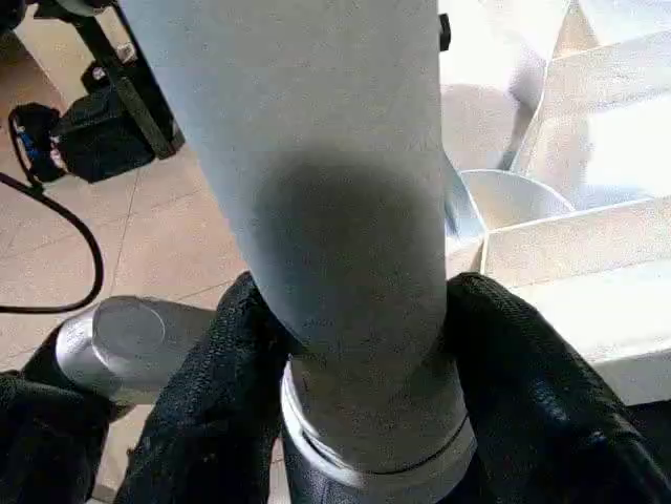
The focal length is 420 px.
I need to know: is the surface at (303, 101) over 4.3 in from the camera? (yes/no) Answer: No
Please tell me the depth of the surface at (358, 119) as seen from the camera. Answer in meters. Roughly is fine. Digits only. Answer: 0.06
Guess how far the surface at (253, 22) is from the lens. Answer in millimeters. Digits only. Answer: 53
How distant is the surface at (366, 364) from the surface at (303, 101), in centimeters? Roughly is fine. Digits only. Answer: 6
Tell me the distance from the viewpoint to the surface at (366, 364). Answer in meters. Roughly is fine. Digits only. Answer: 0.09
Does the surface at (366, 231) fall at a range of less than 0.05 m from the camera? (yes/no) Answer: No
